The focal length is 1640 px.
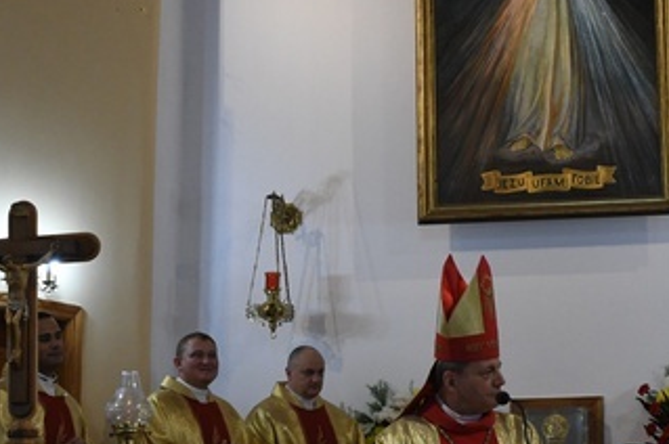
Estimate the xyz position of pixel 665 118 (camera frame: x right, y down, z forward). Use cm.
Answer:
(207, -65, 1014)

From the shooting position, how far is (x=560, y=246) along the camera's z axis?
10.3 m

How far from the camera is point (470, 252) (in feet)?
34.0

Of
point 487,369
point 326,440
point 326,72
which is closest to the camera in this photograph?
point 487,369

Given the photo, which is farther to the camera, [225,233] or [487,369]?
[225,233]

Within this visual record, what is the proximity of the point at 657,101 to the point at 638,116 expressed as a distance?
150mm

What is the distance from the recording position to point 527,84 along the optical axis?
10.4m

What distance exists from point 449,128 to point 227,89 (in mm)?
1544

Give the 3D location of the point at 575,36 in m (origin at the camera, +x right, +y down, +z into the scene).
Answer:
(1.55, -1.19, 10.46)

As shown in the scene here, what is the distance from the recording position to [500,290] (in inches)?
404

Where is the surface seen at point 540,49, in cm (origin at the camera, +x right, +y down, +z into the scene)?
(132, -111, 1047)

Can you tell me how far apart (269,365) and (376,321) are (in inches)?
28.9

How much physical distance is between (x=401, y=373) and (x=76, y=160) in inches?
93.4

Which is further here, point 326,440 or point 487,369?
point 326,440

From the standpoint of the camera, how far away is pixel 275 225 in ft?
34.2

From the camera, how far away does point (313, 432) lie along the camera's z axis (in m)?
9.15

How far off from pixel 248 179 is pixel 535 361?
2.24m

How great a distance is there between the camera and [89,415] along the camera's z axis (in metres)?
9.50

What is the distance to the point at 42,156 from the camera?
942 centimetres

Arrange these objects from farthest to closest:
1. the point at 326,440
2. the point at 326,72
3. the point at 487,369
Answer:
the point at 326,72 > the point at 326,440 > the point at 487,369

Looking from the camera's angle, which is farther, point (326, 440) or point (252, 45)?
point (252, 45)

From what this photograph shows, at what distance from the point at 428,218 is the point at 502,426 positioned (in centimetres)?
467

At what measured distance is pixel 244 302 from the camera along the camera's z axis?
1053 centimetres
